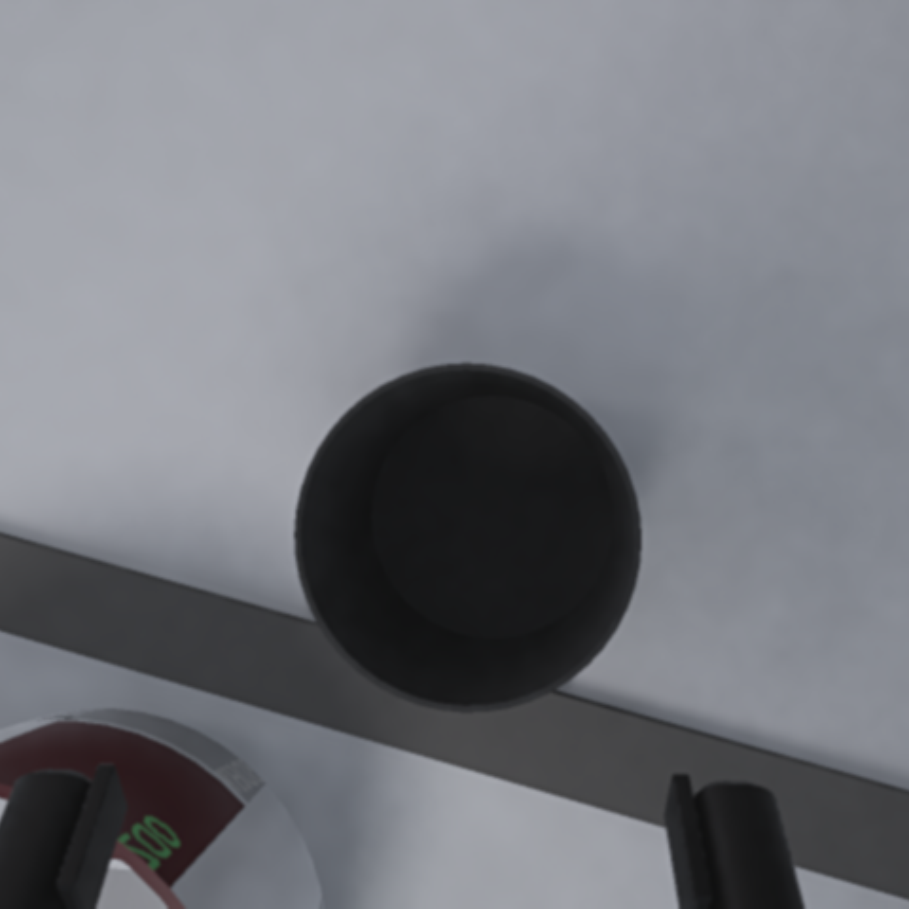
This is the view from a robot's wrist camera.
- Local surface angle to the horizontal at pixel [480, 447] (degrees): 0
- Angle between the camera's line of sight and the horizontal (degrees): 83
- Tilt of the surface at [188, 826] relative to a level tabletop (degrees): 88
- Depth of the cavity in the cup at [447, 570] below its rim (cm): 5.9
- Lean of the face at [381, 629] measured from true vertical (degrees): 2
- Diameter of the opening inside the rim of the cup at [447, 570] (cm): 6.0
